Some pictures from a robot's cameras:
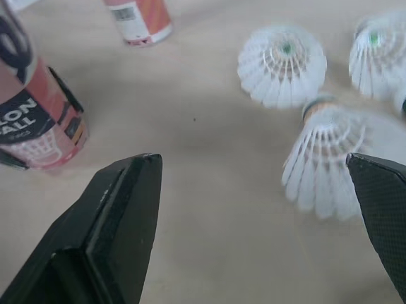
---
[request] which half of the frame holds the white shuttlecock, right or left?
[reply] right
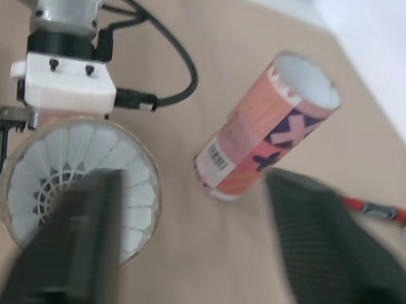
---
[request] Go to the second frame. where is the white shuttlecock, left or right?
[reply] left
